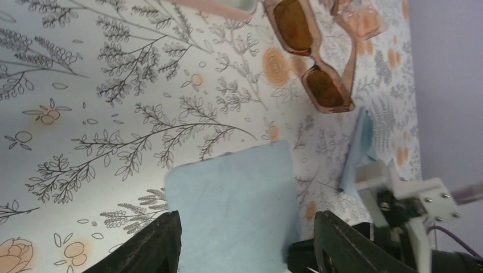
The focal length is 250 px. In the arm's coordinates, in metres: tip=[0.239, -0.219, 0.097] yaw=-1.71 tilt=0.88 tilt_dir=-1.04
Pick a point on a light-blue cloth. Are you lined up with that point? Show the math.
Light-blue cloth: at (232, 191)
Going straight down, the gripper lands at: (153, 195)
Gap right in the image ≈ 0.066 m
Gap up in the image ≈ -0.006 m
Image right, in the arm's axes = (cos(yaw), sin(yaw)) = (cos(-1.71), sin(-1.71)) = (-0.139, -0.990)
Image up, in the arm's axes = (-sin(yaw), cos(yaw)) = (0.990, -0.139)
Move = gap right × image right + gap up × image up = 0.066 × (-0.139, -0.990) + (-0.006) × (0.990, -0.139) = (-0.015, -0.065) m
Target = tip + move = (0.239, -0.219) + (-0.015, -0.065) = (0.224, -0.284) m
Distance to move = √((-0.015)² + (-0.065)²) = 0.067 m
Lined up (within 0.02 m)? 0.067 ≥ 0.02, so no
